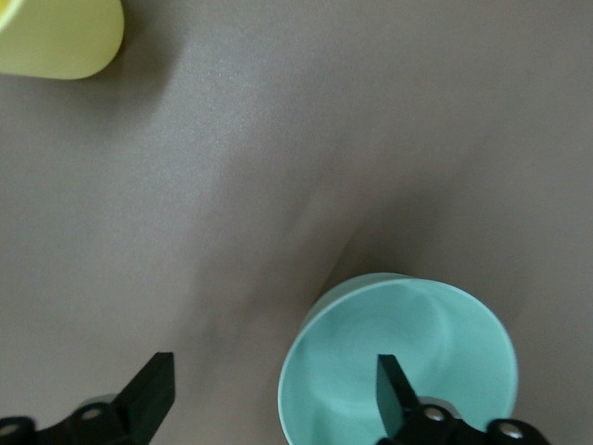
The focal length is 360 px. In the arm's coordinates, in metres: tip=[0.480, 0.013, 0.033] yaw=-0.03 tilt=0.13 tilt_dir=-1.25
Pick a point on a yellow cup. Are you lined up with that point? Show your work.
Yellow cup: pixel (52, 39)
Where the gripper would land: (277, 316)
Gap right in the image ~ -0.075 m
Gap up in the image ~ 0.135 m
Image right, in the arm's axes = (cos(yaw), sin(yaw)) = (cos(-0.03), sin(-0.03)) = (1.000, -0.030)
Image up, in the arm's axes = (-sin(yaw), cos(yaw)) = (0.030, 1.000)
Move = gap right * image right + gap up * image up = -0.075 * (1.000, -0.030) + 0.135 * (0.030, 1.000) = (-0.071, 0.137) m
Target = tip + move = (0.480, 0.013) + (-0.071, 0.137) = (0.409, 0.150) m
Length of the move = sqrt((-0.071)**2 + 0.137**2) = 0.154 m
Lined up (within 0.02 m)? 0.154 >= 0.02, so no
